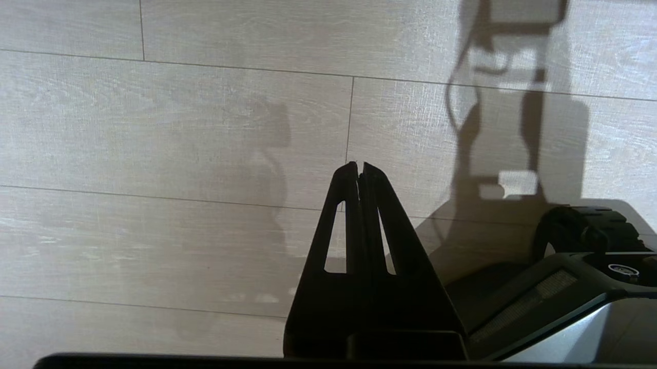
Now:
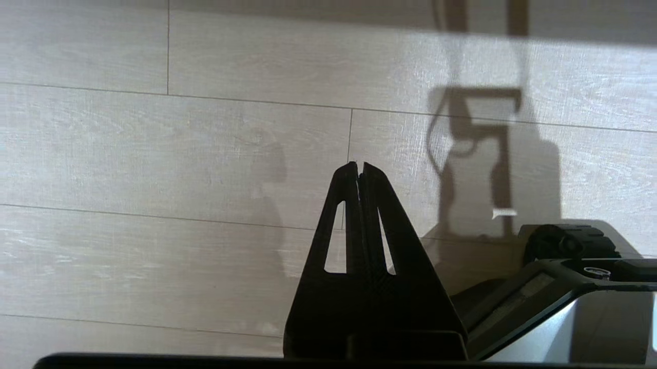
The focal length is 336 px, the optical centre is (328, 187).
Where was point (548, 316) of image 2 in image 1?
[570, 323]
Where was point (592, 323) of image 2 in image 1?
[617, 330]
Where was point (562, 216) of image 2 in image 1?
[579, 196]
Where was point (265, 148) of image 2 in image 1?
[256, 121]
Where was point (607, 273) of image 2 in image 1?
[636, 273]
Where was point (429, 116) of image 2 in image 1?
[440, 85]
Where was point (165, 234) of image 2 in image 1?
[153, 214]
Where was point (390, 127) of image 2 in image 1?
[396, 98]
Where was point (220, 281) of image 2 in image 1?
[214, 262]
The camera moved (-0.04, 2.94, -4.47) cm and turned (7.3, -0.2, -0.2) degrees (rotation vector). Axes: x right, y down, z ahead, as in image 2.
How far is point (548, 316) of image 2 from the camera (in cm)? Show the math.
Match in image 1: (570, 323)
Lens distortion: small
Corrected for the turn = (570, 323) rotated by (-7.3, 0.2, 0.2) degrees = (587, 377)
Disparity in y = 377 - 316 = 61 px
Pixels from centre = 377 - 187 = 190 px
Depth = (focal length * move down - pixels from centre * move ahead) / disparity = (336 * 2.94 - 190 * (-4.47)) / 61 = (987.84 - (-849.3)) / 61 = 1837.14 / 61 = 30.1 cm
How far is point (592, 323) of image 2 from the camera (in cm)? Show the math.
Match in image 1: (617, 330)
Lens distortion: small
Corrected for the turn = (617, 330) rotated by (-7.3, 0.2, 0.2) degrees = (638, 385)
Disparity in y = 385 - 323 = 62 px
Pixels from centre = 385 - 187 = 198 px
Depth = (focal length * move down - pixels from centre * move ahead) / disparity = (336 * 2.94 - 198 * (-4.47)) / 62 = (987.84 - (-885.06)) / 62 = 1872.9 / 62 = 30.2 cm
